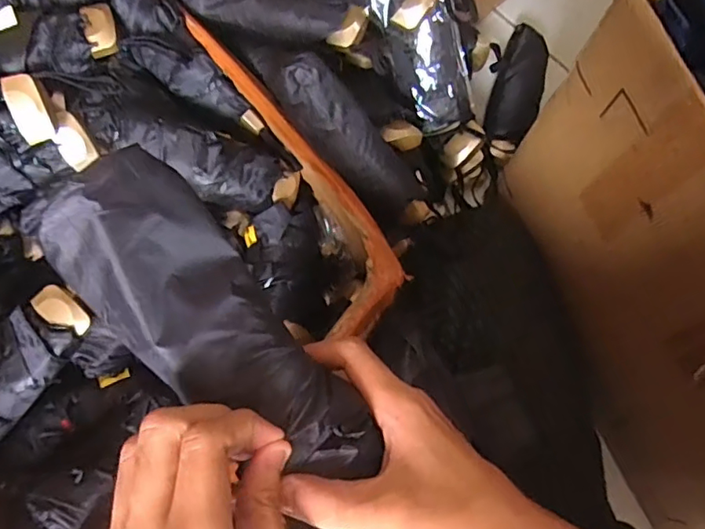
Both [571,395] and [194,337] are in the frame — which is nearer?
[194,337]

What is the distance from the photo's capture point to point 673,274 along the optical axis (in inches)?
15.33

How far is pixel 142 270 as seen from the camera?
0.246 meters

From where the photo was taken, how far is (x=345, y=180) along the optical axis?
47.2cm

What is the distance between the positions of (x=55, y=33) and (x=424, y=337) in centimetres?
39.4

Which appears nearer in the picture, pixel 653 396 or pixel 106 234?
pixel 106 234

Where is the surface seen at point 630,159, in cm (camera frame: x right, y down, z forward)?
(19.6, -7.4, 39.4)

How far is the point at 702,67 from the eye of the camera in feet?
1.160

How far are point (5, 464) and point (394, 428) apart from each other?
1.213 feet

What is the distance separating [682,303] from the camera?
391 mm

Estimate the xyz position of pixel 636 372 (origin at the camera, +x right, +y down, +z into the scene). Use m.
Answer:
(0.241, 0.092, 0.476)

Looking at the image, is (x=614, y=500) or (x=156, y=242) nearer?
(x=156, y=242)

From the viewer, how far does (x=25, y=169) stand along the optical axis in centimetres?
46.5

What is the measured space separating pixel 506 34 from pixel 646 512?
0.584m

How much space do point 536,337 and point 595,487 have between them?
0.137 meters

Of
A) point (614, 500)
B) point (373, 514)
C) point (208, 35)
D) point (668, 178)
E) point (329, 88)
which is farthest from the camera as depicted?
point (614, 500)

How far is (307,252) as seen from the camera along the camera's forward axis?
560 millimetres

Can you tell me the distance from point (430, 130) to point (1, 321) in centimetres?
42.2

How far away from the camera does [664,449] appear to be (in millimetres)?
481

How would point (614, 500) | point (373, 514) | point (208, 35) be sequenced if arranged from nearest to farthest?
point (373, 514), point (208, 35), point (614, 500)

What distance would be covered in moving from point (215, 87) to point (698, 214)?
40.3 centimetres

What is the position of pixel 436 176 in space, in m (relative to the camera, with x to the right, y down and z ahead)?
(0.095, -0.100, 0.630)

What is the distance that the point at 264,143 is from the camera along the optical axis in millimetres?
551
